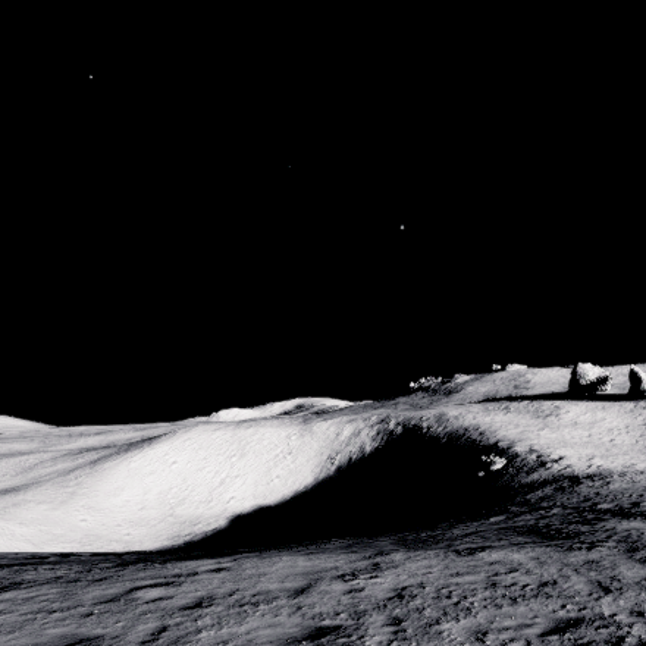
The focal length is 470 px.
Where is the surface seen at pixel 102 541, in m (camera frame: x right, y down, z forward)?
(-35.31, 35.32, 71.33)

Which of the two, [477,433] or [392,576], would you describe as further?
[477,433]

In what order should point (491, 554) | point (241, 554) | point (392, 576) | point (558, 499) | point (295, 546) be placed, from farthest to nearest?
point (558, 499)
point (295, 546)
point (241, 554)
point (491, 554)
point (392, 576)

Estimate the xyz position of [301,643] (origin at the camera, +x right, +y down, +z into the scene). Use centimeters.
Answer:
(-33, 507, 680)

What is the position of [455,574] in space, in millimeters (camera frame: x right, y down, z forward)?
(3094, 5916, 10248)

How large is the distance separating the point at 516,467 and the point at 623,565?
41444 millimetres

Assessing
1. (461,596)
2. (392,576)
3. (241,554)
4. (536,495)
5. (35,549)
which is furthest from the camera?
(35,549)

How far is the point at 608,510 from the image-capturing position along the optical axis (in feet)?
75.5

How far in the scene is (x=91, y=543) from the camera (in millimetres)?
69968

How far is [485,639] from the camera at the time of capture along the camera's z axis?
22.0ft

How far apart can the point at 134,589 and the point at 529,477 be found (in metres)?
41.3

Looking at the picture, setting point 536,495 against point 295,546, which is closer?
point 295,546

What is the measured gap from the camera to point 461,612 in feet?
25.7

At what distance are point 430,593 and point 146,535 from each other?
79069 millimetres

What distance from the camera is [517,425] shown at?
7199 cm

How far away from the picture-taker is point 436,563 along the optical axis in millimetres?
11373

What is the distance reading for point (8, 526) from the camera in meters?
68.5

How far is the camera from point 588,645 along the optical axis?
6351 millimetres

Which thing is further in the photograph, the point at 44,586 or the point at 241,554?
the point at 241,554

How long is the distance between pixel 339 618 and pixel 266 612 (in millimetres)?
1466

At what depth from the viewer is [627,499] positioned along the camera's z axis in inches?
1043

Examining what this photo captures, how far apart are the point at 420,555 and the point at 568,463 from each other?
42.0m

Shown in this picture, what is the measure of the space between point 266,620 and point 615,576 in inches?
300
